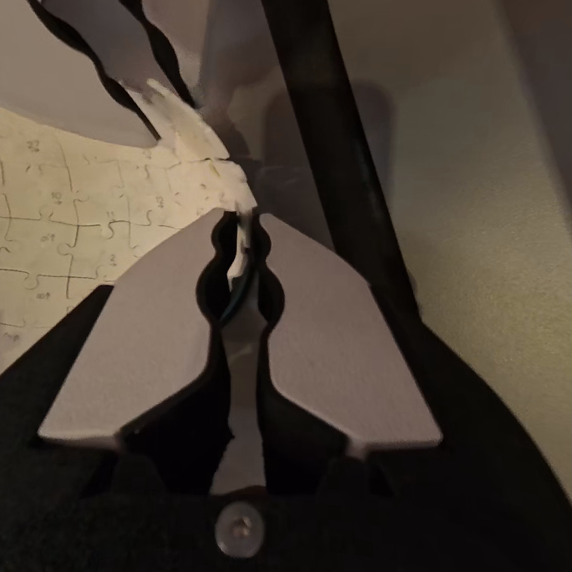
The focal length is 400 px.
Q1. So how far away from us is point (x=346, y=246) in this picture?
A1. I'd estimate 6 inches.

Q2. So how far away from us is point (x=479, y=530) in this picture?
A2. I'd estimate 2 inches.

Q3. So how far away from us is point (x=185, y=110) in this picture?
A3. I'd estimate 5 inches.

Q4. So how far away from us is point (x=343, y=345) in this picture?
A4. I'd estimate 3 inches.

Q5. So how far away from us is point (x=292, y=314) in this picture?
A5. I'd estimate 3 inches.

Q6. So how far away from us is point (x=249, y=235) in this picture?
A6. I'd estimate 5 inches.

